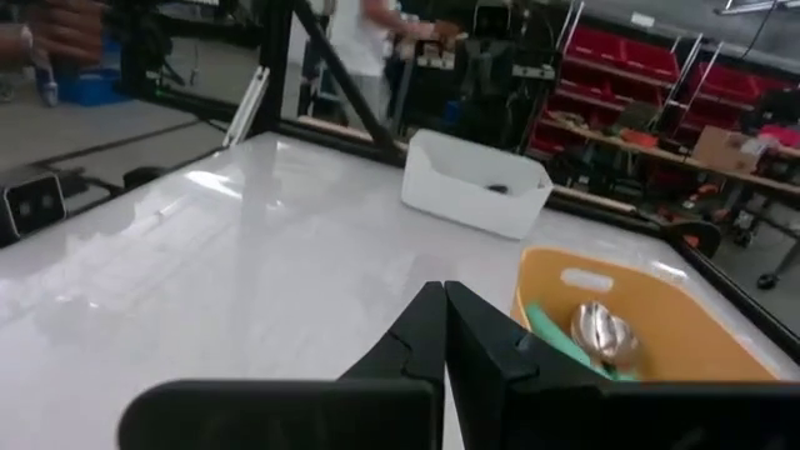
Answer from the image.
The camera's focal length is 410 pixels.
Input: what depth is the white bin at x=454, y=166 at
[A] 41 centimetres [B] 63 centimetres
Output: [B] 63 centimetres
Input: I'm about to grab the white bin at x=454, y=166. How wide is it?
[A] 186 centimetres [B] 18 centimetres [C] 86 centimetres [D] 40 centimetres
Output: [B] 18 centimetres
